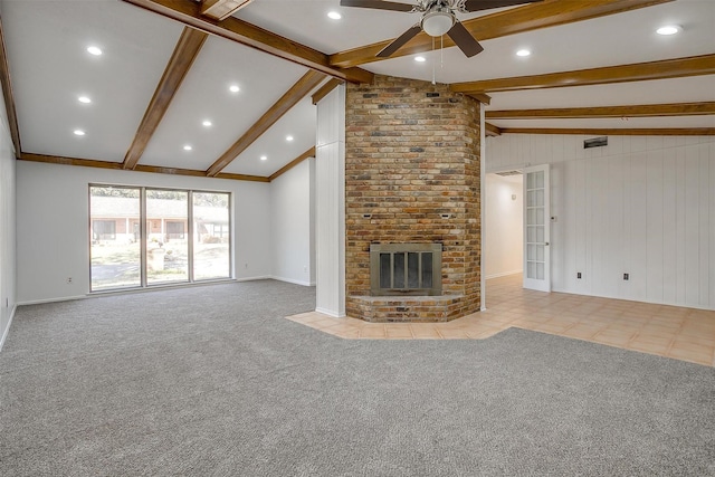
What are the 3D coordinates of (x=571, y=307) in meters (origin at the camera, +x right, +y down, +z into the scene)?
(3.26, 1.06, 5.48)

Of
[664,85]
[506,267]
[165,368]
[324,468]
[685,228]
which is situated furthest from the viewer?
[506,267]

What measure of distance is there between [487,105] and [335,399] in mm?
4759

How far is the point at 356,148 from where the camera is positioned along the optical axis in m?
4.86

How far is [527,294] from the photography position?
21.6ft

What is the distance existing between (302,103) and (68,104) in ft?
10.3

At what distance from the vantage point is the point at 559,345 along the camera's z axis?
371cm

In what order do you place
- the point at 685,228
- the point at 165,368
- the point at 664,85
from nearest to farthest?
the point at 165,368 → the point at 664,85 → the point at 685,228

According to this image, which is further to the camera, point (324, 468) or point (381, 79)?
point (381, 79)

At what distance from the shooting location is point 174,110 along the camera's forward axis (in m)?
5.32

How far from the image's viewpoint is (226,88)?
16.1ft

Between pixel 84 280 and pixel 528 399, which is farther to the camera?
pixel 84 280

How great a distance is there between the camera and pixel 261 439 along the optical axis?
2.11 metres

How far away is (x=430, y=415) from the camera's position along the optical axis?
2.37 meters

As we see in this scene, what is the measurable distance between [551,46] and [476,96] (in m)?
1.53

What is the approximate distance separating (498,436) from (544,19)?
318 cm

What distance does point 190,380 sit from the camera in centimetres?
297

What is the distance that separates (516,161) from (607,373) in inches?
211

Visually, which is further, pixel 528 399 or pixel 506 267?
pixel 506 267

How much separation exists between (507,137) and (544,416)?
21.2ft

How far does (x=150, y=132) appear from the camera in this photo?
5.71 meters

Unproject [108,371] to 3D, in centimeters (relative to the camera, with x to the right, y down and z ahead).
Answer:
(-221, 118, 319)

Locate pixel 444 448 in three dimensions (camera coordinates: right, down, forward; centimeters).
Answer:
(49, 118, 201)
